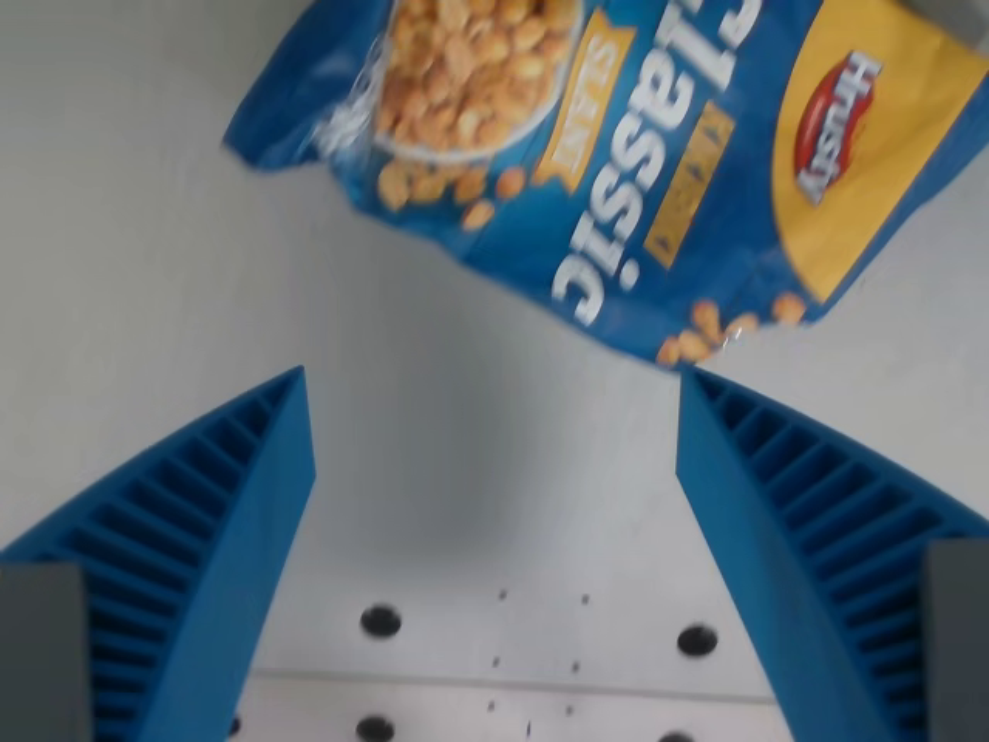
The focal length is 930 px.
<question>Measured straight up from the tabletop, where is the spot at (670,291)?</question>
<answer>2.7 cm</answer>
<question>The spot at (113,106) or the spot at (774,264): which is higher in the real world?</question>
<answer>The spot at (774,264)</answer>
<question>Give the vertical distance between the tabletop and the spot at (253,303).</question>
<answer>0.0 cm</answer>
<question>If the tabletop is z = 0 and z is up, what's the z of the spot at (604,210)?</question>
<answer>1.5 cm</answer>
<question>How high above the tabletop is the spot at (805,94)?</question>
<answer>2.3 cm</answer>
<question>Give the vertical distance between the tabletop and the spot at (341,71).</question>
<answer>4.3 cm</answer>
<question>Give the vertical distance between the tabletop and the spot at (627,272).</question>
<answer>2.2 cm</answer>
